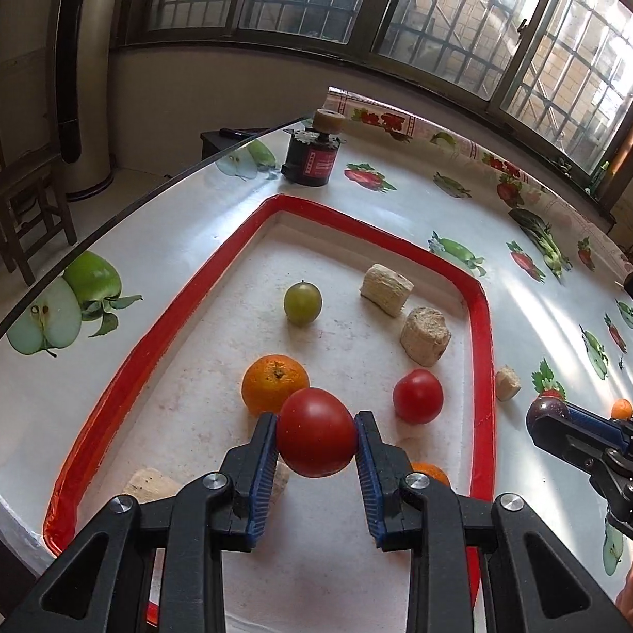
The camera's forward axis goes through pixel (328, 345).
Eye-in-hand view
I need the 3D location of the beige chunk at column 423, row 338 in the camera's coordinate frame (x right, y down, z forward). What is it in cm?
(7.4, 0.0, 20.6)
